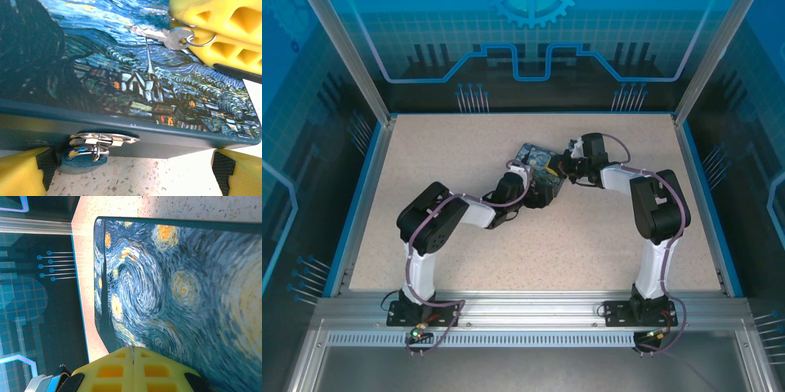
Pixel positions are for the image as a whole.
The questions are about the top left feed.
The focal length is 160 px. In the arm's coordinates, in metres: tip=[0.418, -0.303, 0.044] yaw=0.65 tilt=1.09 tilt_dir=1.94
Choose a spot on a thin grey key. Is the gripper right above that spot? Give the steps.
Thin grey key: at (157, 34)
Spot straight below the gripper: (132, 156)
Error right in the image ≈ -0.012 m (measured parallel to the ground, though from here the point appears right of the landing spot)
Error up in the image ≈ 0.045 m
Image right, in the arm's axes = (cos(yaw), sin(yaw)) = (cos(0.65), sin(0.65)) = (0.796, 0.605)
Image up, in the arm's axes = (-sin(yaw), cos(yaw)) = (-0.605, 0.796)
Move = error right × image right + error up × image up = -0.012 × (0.796, 0.605) + 0.045 × (-0.605, 0.796) = (-0.037, 0.029) m
Goal = tip + move = (0.418, -0.303) + (-0.037, 0.029) = (0.381, -0.274) m
Length of the move = √((-0.037)² + 0.029²) = 0.047 m
Lined up (within 0.02 m)? 0.047 ≥ 0.02, so no
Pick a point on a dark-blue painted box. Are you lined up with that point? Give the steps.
Dark-blue painted box: at (123, 73)
Spot straight below the gripper: (132, 156)
Error right in the image ≈ -0.027 m
Error up in the image ≈ 0.019 m
Image right, in the arm's axes = (cos(yaw), sin(yaw)) = (cos(0.65), sin(0.65)) = (0.796, 0.605)
Image up, in the arm's axes = (-sin(yaw), cos(yaw)) = (-0.605, 0.796)
Move = error right × image right + error up × image up = -0.027 × (0.796, 0.605) + 0.019 × (-0.605, 0.796) = (-0.033, -0.001) m
Goal = tip + move = (0.418, -0.303) + (-0.033, -0.001) = (0.385, -0.304) m
Length of the move = √((-0.033)² + (-0.001)²) = 0.033 m
Lined up (within 0.02 m)? 0.033 ≥ 0.02, so no
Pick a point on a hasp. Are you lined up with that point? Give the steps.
Hasp: at (104, 140)
Spot straight below the gripper: (132, 156)
Error right in the image ≈ -0.026 m
Error up in the image ≈ -0.001 m
Image right, in the arm's axes = (cos(yaw), sin(yaw)) = (cos(0.65), sin(0.65)) = (0.796, 0.605)
Image up, in the arm's axes = (-sin(yaw), cos(yaw)) = (-0.605, 0.796)
Move = error right × image right + error up × image up = -0.026 × (0.796, 0.605) + (-0.001) × (-0.605, 0.796) = (-0.020, -0.017) m
Goal = tip + move = (0.418, -0.303) + (-0.020, -0.017) = (0.398, -0.320) m
Length of the move = √((-0.020)² + (-0.017)²) = 0.026 m
Lined up (within 0.02 m)? 0.026 ≥ 0.02, so no
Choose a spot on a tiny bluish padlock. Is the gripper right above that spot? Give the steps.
Tiny bluish padlock: at (82, 164)
Spot straight below the gripper: (132, 156)
Error right in the image ≈ -0.027 m
Error up in the image ≈ -0.006 m
Image right, in the arm's axes = (cos(yaw), sin(yaw)) = (cos(0.65), sin(0.65)) = (0.796, 0.605)
Image up, in the arm's axes = (-sin(yaw), cos(yaw)) = (-0.605, 0.796)
Move = error right × image right + error up × image up = -0.027 × (0.796, 0.605) + (-0.006) × (-0.605, 0.796) = (-0.018, -0.021) m
Goal = tip + move = (0.418, -0.303) + (-0.018, -0.021) = (0.400, -0.324) m
Length of the move = √((-0.018)² + (-0.021)²) = 0.028 m
Lined up (within 0.02 m)? 0.028 ≥ 0.02, so no
